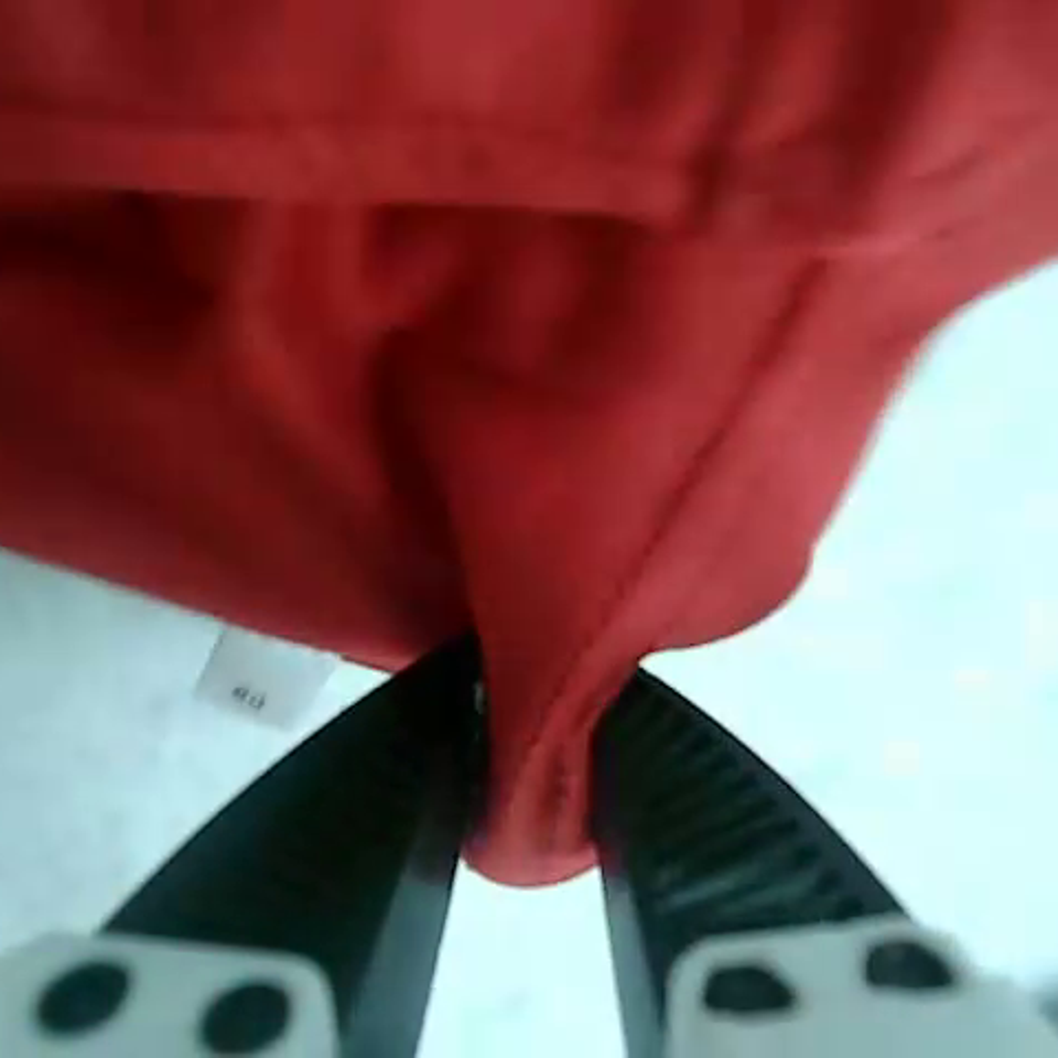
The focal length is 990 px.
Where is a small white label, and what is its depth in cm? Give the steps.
Location: (261, 677)
Opposite edges: (209, 660), (315, 695)
Size in pixels = √((315 − 209)² + (695 − 660)²) = 112 px
True size ≈ 1.7 cm
Distance from the camera = focal length × true size / size in pixels = 990 × 1.7 / 112 = 15.0 cm
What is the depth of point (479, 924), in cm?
17.6
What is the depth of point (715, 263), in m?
0.118
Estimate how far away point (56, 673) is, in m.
0.152
